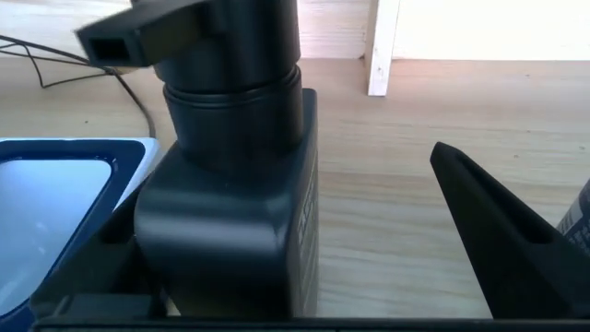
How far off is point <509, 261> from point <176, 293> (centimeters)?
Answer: roughly 8.4 cm
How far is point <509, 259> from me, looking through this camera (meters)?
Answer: roughly 0.078 m
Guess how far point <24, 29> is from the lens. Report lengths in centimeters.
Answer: roughly 43.6 cm
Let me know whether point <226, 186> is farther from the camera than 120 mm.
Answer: nope
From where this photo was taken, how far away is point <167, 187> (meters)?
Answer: roughly 0.064 m
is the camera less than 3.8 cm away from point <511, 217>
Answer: nope
